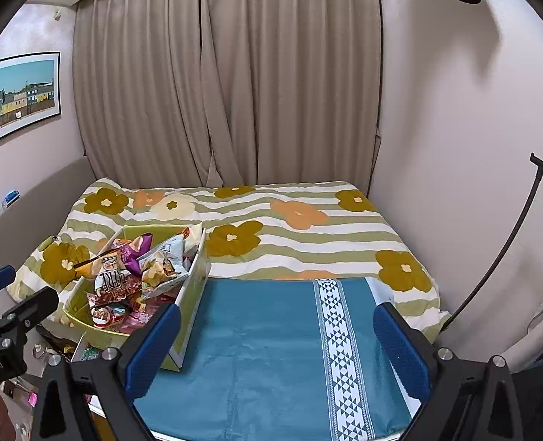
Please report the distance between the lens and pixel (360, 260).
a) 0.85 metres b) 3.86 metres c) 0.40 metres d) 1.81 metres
a
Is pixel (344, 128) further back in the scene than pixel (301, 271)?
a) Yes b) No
a
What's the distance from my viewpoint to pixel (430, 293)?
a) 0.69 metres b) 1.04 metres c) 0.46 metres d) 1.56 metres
a
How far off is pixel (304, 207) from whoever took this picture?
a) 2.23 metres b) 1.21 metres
b
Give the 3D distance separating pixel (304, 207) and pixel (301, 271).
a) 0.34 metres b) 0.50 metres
b
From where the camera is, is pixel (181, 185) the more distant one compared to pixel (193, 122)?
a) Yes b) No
a
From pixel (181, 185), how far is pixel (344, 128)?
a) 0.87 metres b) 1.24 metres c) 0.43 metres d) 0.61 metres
b
